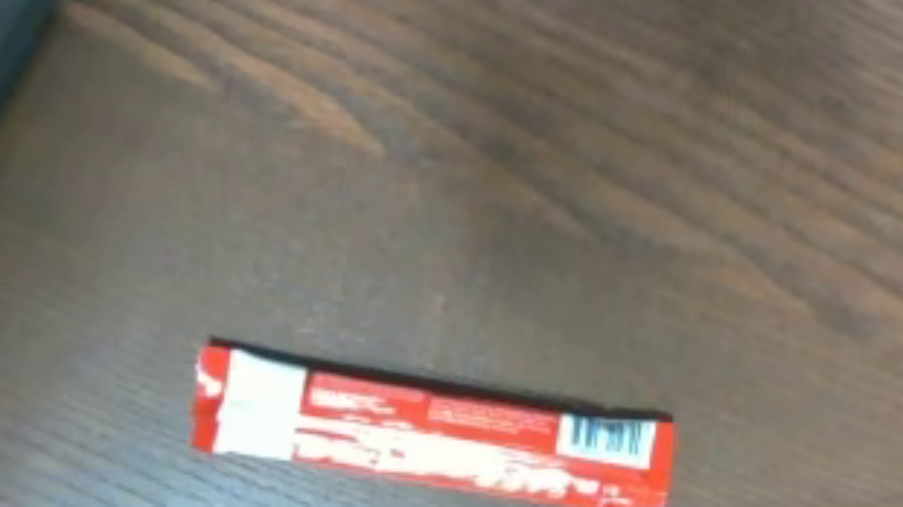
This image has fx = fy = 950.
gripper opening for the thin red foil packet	3.3cm.
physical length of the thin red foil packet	16.0cm.
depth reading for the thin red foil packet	31.5cm.
